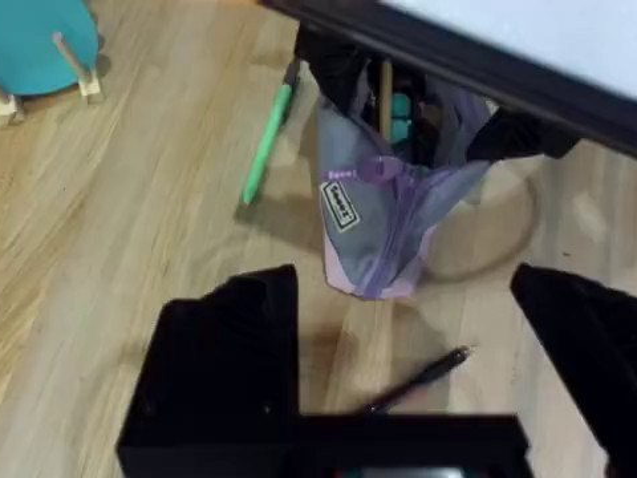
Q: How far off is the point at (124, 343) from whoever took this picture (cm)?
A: Roughly 35.8 cm from the viewpoint.
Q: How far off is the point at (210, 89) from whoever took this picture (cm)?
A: Roughly 42.2 cm from the viewpoint.
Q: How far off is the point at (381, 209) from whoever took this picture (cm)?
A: Roughly 32.6 cm from the viewpoint.
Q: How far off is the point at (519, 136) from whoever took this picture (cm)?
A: Roughly 30.0 cm from the viewpoint.
